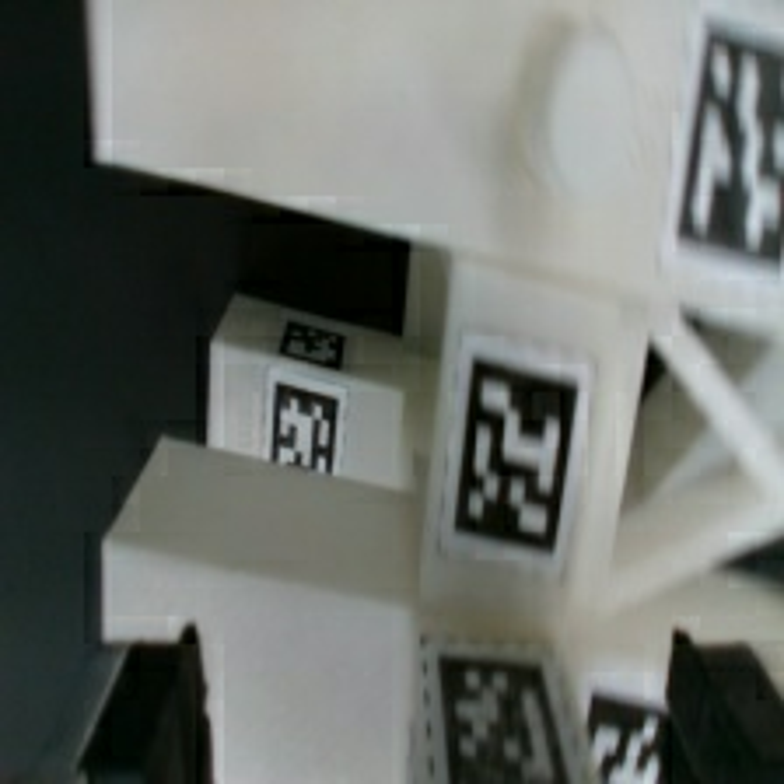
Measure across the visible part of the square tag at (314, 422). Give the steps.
True span: about 2.4 cm
Edge pixels: (267, 417), (343, 426)
Span in the image = sqrt((343 - 267)^2 + (426 - 417)^2) = 77 px
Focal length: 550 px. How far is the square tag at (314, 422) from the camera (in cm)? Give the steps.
Depth = focal length * true span / span in the image = 550 * 2.4 / 77 = 17.1 cm
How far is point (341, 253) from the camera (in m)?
0.195
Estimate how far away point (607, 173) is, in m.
0.077
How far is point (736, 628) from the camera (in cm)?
11.7
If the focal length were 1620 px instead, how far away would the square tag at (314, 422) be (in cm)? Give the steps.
Depth = focal length * true span / span in the image = 1620 * 2.4 / 77 = 50.5 cm
